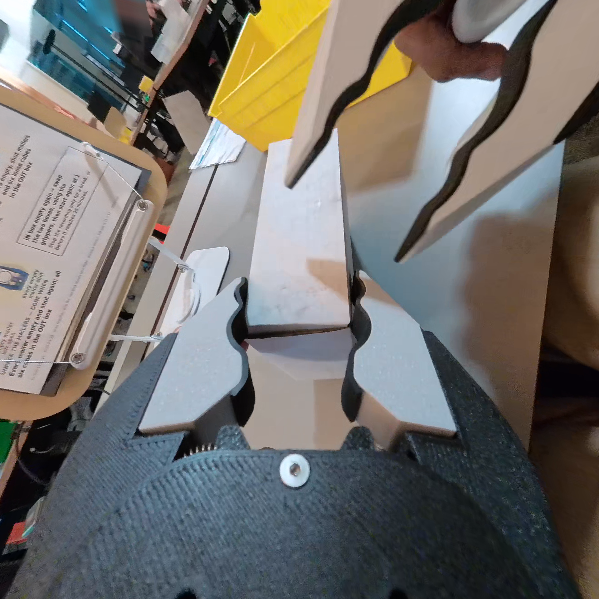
(1) Tell me how far into the scene the mailer box seen at 301,247 sits, measured from the camera.
(1) 2.7 inches
(2) 10.1 inches
(3) 1.4 inches
(4) 5.2 inches
Solution: (4)
(2) Which has the lower depth value, the spot at 78,50 or the spot at 534,124?
(1) the spot at 78,50
(2) the spot at 534,124
Solution: (2)
(3) Determine whether the spot at 543,66 or the spot at 550,209 is closer to the camera.
(1) the spot at 543,66
(2) the spot at 550,209
Solution: (1)
(4) how far is it the spot at 560,439 to the mailer box seen at 301,247
(1) 1.3 inches
(2) 5.5 inches
(3) 2.6 inches
(4) 11.5 inches
Solution: (4)
(5) Estimate the distance from the camera to the spot at 560,439.
(1) 8.8 inches
(2) 5.0 inches
(3) 2.8 inches
Solution: (1)
(6) Depth reading at the spot at 25,93?
(1) 174.7 inches
(2) 86.5 inches
(3) 42.8 inches
(4) 21.2 inches
Solution: (1)
